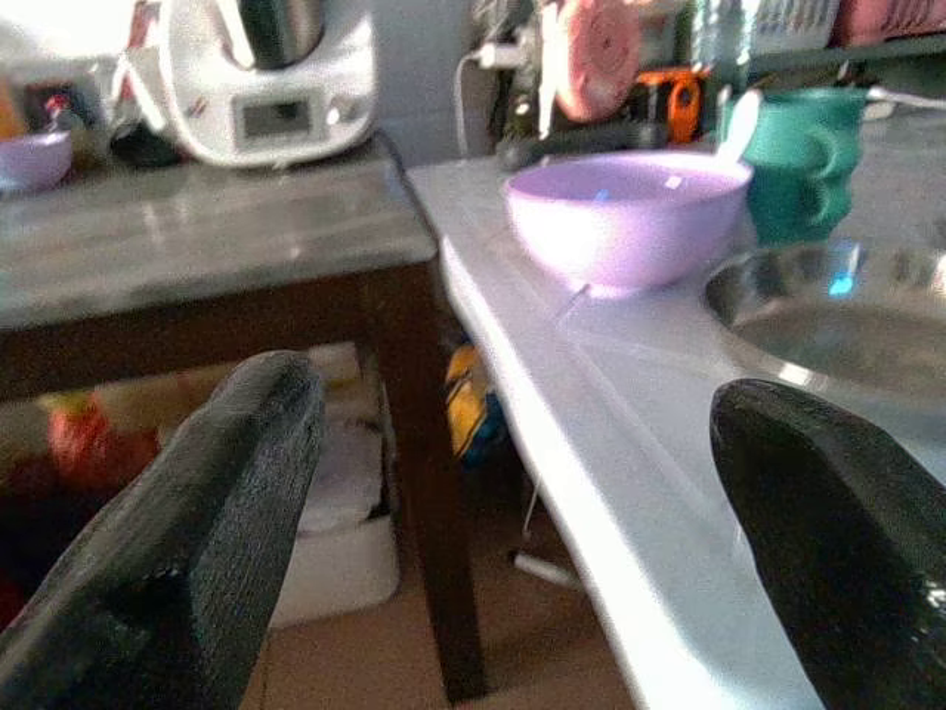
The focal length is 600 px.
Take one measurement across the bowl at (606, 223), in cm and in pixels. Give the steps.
Real size ≈ 12.9 cm
Opposite edges: (513, 228), (743, 218)
Size in pixels = √((743 − 513)² + (228 − 218)²) = 230 px
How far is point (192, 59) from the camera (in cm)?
81.8
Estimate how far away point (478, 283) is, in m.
0.410
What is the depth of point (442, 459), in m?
0.656
